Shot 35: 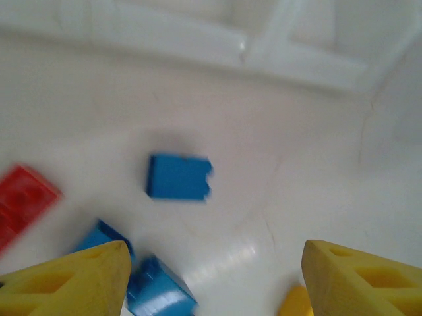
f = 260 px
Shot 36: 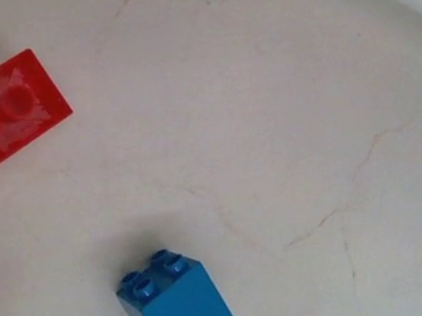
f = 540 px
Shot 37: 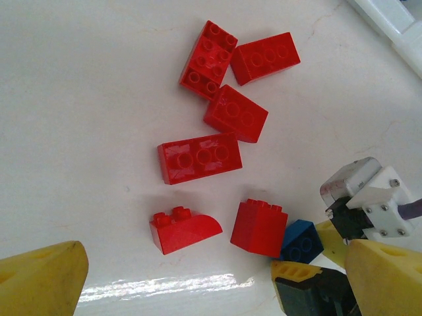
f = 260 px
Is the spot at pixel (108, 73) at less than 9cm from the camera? no
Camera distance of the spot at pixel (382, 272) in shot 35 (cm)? 7
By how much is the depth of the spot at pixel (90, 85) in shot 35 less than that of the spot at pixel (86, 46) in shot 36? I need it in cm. 5
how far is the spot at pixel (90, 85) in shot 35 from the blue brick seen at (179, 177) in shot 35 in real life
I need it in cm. 9
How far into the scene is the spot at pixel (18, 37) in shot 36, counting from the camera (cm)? 22
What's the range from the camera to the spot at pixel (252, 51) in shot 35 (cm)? 19
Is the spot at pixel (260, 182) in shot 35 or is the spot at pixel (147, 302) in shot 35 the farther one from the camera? spot at pixel (260, 182) in shot 35
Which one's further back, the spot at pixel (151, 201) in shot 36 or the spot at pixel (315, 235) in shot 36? spot at pixel (315, 235) in shot 36
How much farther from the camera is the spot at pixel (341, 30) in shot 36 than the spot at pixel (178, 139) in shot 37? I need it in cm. 9
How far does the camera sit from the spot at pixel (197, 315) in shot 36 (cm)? 23
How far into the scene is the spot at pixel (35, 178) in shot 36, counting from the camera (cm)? 22
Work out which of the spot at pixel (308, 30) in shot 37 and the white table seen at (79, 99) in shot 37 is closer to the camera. white table seen at (79, 99) in shot 37
